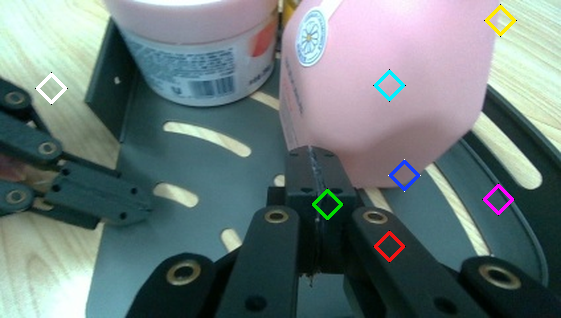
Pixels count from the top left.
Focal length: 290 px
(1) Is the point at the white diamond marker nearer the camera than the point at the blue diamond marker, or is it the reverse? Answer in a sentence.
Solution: Checking the point at the white diamond marker against the point at the blue diamond marker, the one with less depth is the point at the blue diamond marker.
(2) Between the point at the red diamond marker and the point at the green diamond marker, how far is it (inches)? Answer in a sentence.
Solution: The 3D distance between the point at the green diamond marker and the point at the red diamond marker comes to 0.8 inches.
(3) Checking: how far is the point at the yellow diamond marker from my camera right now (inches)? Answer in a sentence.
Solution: From where the picture was taken, the point at the yellow diamond marker is about 9.5 inches away.
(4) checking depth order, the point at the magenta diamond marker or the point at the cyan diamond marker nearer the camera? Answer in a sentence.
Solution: Between the point at the magenta diamond marker and the point at the cyan diamond marker, the one closer to the camera is the point at the cyan diamond marker.
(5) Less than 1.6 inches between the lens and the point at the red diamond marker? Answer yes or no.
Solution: no
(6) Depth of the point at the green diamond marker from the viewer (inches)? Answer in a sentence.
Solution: The image puts the point at the green diamond marker at a depth of 3.1 inches.
